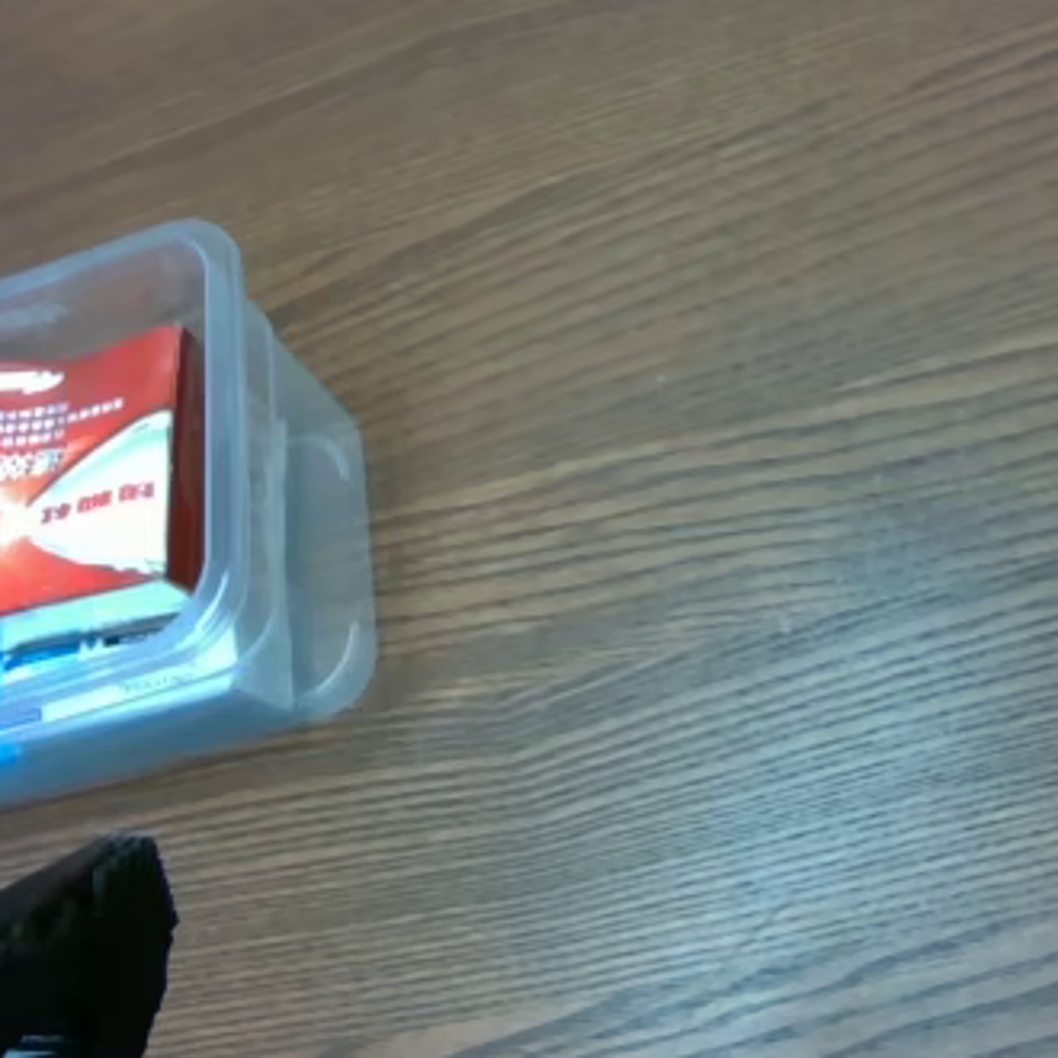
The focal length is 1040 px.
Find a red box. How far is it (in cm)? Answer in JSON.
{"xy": [68, 565], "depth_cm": 28.6}
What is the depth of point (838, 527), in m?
0.32
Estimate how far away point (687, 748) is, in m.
0.30
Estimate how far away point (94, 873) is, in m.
0.09
